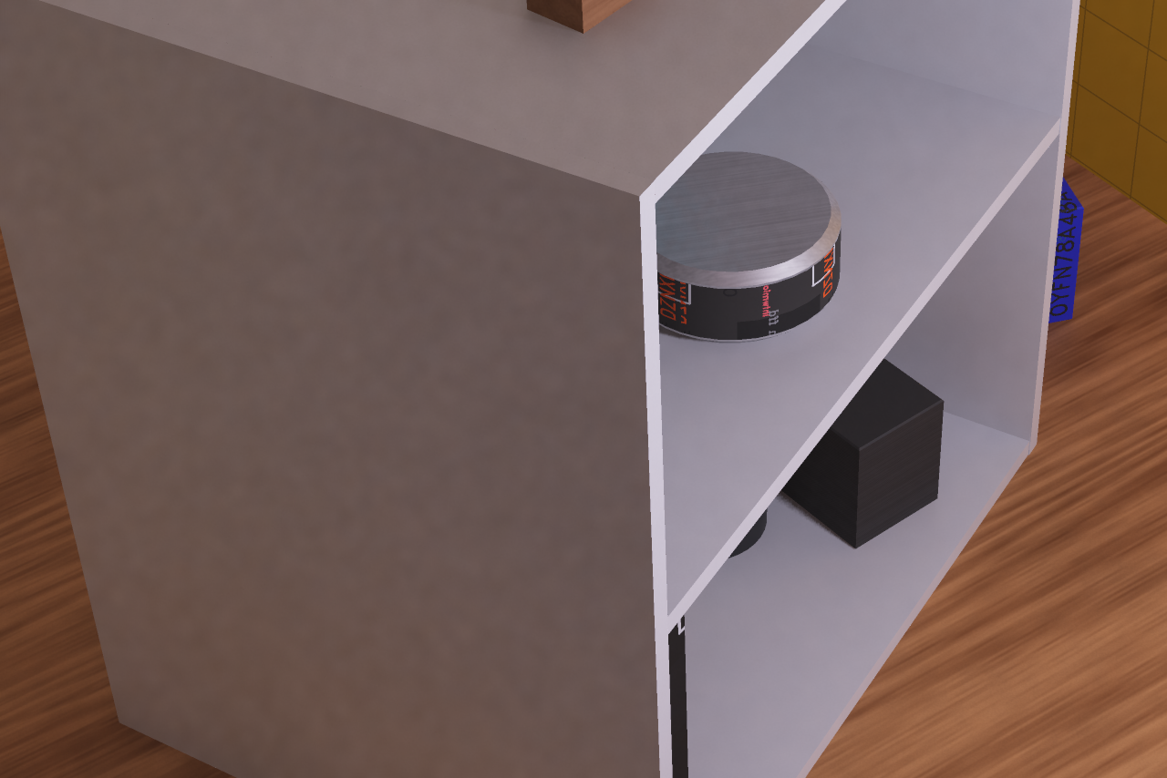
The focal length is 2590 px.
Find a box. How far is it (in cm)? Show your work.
Location: (874, 458)
Endpoints: (831, 529), (936, 395)
Size in pixels = √((936 - 831)² + (529 - 395)²) = 170 px
Real size ≈ 7.8 cm
Depth = focal length × real size / size in pixels = 2590 × 7.8 / 170 = 118.8 cm
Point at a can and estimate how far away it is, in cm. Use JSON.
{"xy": [745, 249], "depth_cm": 98.2}
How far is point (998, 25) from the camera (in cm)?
108.7
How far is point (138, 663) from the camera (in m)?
1.083
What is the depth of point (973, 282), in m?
1.180
